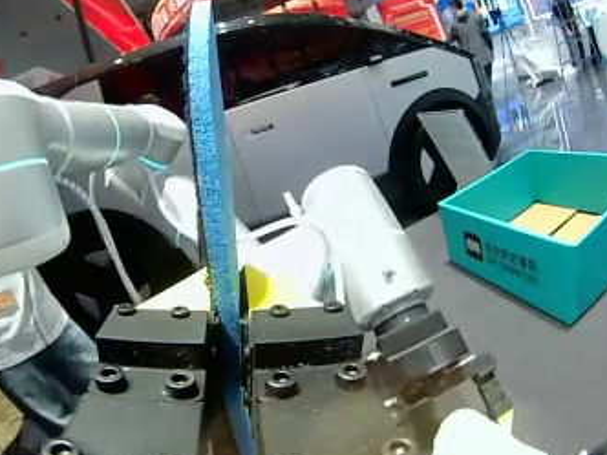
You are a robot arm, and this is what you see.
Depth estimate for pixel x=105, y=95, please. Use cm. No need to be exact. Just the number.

241

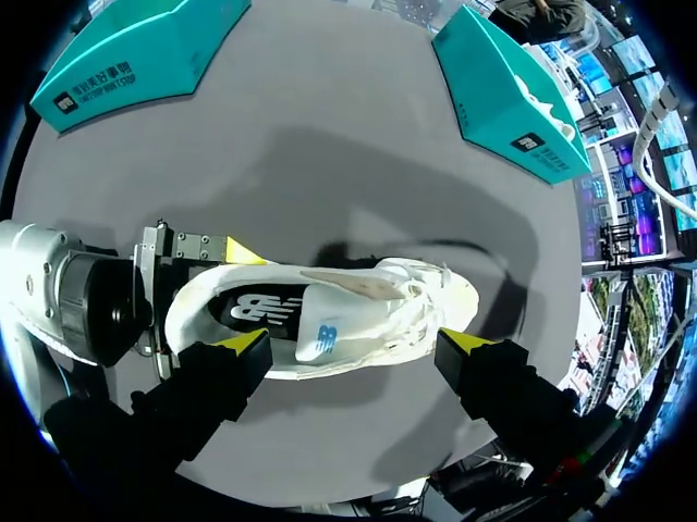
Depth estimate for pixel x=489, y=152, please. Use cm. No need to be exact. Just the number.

34

